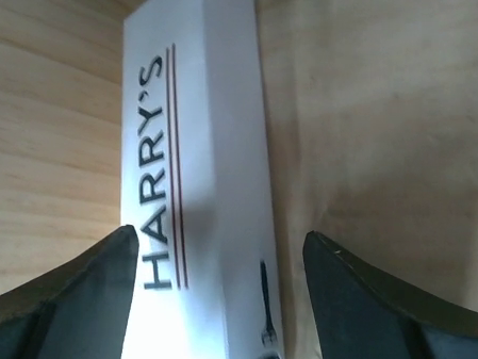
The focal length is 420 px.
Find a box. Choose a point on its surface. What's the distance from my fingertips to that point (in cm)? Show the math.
Where the fingertips would meet: pixel (216, 242), depth ~ 14.9 cm
Box: pixel (196, 173), depth ~ 15.2 cm
Ahead = object depth - fingertip depth = 15.2 - 14.9 = 0.3 cm
Right of the fingertips ~ -0.7 cm
Down from the fingertips ~ -2.5 cm
Straight-line distance = sqrt(ahead**2 + right**2 + down**2) = sqrt(0.3**2 + (-0.7)**2 + (-2.5)**2) = 2.6 cm
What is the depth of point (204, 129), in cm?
15.1
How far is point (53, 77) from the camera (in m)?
0.206
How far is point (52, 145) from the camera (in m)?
0.205
